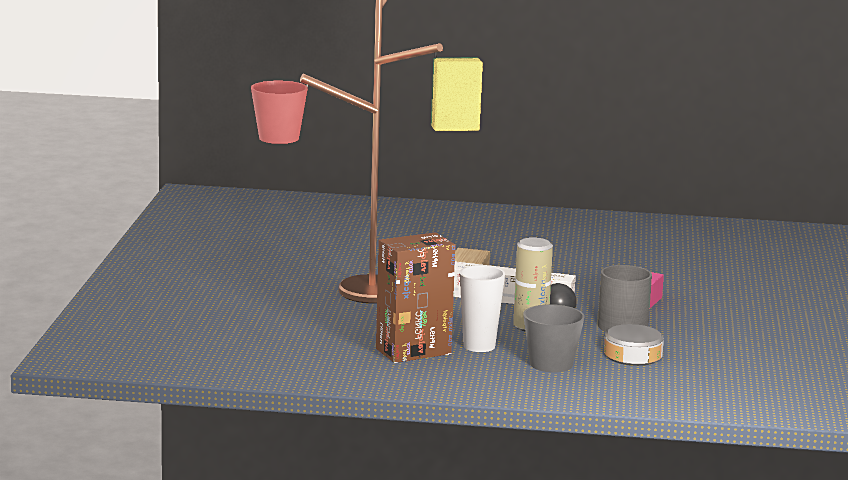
The spot at pixel [506, 225] lies at a distance from the mug at pixel [624, 296] of about 0.55 m.
Of the pair the sponge at pixel [456, 93] and the spot at pixel [846, 191], the one farther out is the spot at pixel [846, 191].
Comparing how far the mug at pixel [624, 296] and the spot at pixel [506, 225] are from the camera, the nearer is the mug at pixel [624, 296].
